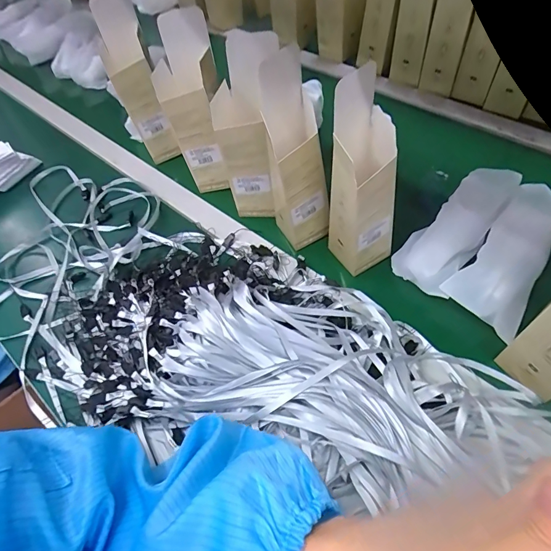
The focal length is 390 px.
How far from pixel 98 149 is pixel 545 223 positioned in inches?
31.45

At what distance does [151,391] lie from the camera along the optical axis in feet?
1.360

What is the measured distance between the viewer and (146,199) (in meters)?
0.634

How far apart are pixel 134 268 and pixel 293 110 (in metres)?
0.301

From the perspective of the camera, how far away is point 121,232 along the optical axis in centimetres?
61.7

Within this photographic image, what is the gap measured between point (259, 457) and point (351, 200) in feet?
0.856

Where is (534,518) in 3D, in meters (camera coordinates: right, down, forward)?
(0.124, 0.116, 0.185)

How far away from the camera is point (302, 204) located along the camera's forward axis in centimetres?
49.1

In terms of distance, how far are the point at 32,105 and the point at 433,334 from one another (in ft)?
3.191

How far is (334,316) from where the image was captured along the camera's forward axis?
445 millimetres

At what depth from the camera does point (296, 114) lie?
464 mm

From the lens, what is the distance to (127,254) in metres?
0.560

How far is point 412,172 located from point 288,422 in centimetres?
59.2

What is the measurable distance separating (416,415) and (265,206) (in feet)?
1.135

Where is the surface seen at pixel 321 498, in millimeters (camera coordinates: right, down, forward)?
(31, 148, 258)

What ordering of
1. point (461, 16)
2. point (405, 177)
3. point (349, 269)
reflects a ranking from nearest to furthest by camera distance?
point (349, 269) → point (461, 16) → point (405, 177)

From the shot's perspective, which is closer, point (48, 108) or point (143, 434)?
point (143, 434)

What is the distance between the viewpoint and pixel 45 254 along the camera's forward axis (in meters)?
0.610

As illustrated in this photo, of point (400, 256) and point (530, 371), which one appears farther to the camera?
point (400, 256)

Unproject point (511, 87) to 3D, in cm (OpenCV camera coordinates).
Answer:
(40.2, -32.0, 66.0)

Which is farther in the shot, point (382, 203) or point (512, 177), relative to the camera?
point (512, 177)

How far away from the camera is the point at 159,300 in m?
0.466

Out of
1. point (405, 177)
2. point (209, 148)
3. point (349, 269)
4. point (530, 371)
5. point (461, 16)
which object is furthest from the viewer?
point (405, 177)
